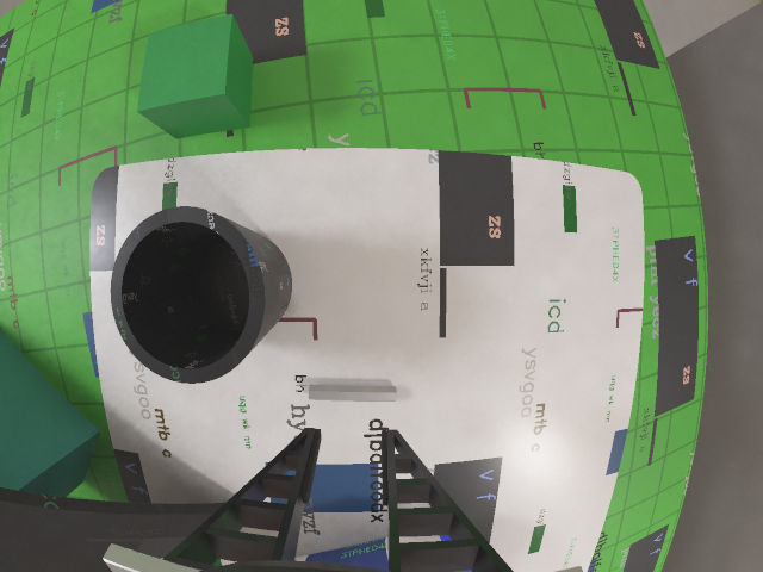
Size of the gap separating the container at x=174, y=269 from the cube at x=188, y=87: 4.8 cm
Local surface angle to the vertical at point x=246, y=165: 90 deg
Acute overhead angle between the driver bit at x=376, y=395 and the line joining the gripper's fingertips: 2 deg
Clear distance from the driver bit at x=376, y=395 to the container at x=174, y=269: 3.1 cm
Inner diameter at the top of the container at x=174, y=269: 4.5 cm
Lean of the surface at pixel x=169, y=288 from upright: 2 deg
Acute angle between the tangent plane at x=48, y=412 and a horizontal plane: 90 deg
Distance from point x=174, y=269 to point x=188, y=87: 7.3 cm
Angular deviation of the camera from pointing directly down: 6 deg
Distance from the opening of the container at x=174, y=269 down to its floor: 5.7 cm
